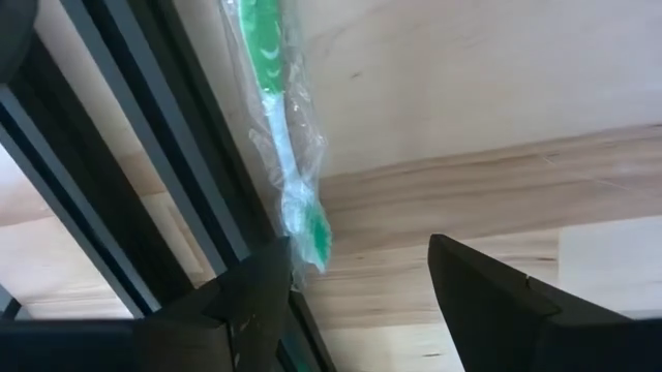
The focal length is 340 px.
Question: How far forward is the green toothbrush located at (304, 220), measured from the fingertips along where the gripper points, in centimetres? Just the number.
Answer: 1.2

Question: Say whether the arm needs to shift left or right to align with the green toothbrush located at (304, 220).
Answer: left

